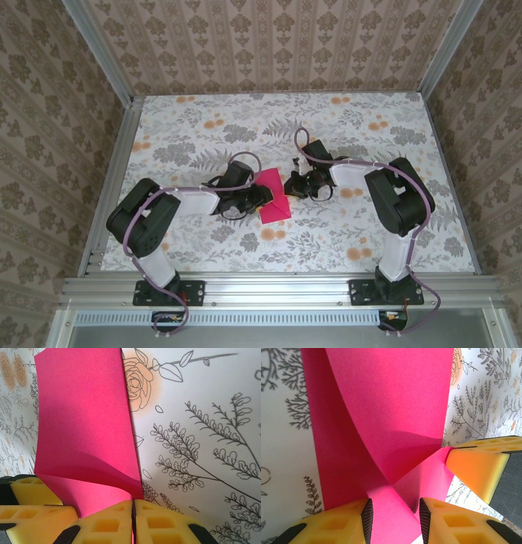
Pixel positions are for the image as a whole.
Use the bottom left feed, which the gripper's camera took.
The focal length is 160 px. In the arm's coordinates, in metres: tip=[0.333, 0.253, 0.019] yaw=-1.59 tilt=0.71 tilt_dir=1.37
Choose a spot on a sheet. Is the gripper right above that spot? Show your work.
Sheet: at (81, 421)
Going straight down, the gripper lands at: (140, 501)
Error right in the image ≈ -0.046 m
Error up in the image ≈ 0.045 m
Image right, in the arm's axes = (cos(yaw), sin(yaw)) = (cos(-1.59), sin(-1.59)) = (-0.019, -1.000)
Image up, in the arm's axes = (-sin(yaw), cos(yaw)) = (1.000, -0.019)
Move = error right × image right + error up × image up = -0.046 × (-0.019, -1.000) + 0.045 × (1.000, -0.019) = (0.046, 0.045) m
Target = tip + move = (0.333, 0.253) + (0.046, 0.045) = (0.379, 0.298) m
Distance to move = √(0.046² + 0.045²) = 0.064 m
Lined up (within 0.02 m)? 0.064 ≥ 0.02, so no
